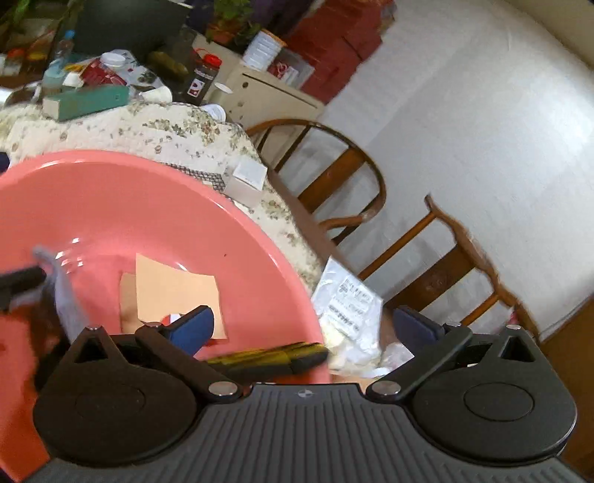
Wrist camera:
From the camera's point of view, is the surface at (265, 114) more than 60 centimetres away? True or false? True
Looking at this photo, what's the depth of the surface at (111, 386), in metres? Its depth is about 0.047 metres.
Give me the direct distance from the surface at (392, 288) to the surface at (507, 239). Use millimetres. Around 643 millimetres.
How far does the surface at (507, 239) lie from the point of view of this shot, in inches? 41.6 inches, roughly.
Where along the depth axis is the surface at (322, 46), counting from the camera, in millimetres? 1084 millimetres from the camera.
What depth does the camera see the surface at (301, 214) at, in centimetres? Estimated at 67.0 centimetres.
